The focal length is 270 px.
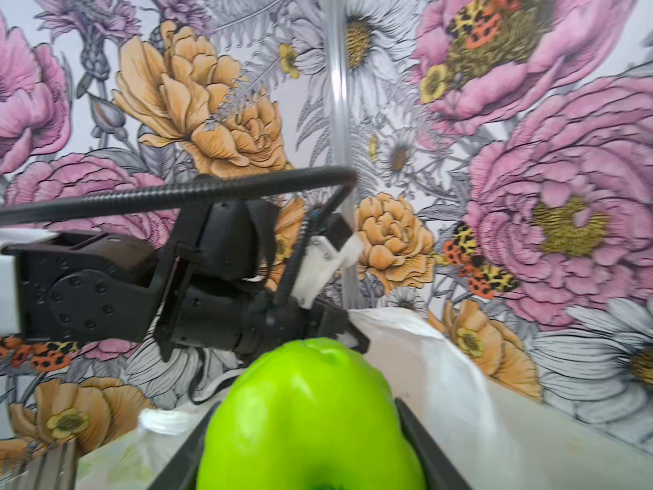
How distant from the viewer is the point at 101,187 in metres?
0.47

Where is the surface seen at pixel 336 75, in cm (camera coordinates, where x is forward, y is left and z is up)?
(73.0, -2.2, 40.7)

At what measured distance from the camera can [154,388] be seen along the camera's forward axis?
549mm

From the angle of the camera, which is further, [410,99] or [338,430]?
[410,99]

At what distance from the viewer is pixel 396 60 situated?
0.63 metres

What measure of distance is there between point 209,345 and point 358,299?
72.1 centimetres

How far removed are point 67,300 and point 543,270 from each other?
628 mm

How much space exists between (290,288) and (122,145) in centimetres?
47.3

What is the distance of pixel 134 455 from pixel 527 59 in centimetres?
88.5

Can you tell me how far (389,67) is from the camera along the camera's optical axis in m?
0.65

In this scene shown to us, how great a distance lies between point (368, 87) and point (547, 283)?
1.793 feet

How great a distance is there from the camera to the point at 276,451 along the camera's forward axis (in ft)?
0.20

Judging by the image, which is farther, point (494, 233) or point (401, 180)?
point (401, 180)

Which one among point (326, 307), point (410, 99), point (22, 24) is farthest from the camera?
point (410, 99)

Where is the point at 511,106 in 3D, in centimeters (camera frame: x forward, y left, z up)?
(48.8, -30.6, 21.4)

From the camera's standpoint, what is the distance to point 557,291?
0.48 meters

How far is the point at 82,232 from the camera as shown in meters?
0.19

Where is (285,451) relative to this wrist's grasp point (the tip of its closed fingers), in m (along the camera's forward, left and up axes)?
(-0.032, 0.004, 0.010)

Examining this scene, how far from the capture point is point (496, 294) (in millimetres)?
562

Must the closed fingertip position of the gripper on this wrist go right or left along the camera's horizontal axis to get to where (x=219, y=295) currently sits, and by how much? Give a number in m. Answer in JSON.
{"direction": "left", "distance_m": 0.076}

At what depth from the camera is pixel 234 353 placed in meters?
0.23

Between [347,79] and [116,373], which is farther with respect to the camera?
[347,79]

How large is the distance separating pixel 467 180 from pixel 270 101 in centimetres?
45.6

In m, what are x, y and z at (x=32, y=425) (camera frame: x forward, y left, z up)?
(0.441, 0.525, -0.299)

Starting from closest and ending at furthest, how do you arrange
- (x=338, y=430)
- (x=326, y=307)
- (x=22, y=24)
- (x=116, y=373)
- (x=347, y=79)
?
(x=338, y=430)
(x=326, y=307)
(x=22, y=24)
(x=116, y=373)
(x=347, y=79)

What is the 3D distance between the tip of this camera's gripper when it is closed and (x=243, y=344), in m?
0.14

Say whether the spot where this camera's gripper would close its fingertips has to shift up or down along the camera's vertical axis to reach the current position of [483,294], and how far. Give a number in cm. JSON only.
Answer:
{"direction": "down", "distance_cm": 4.1}
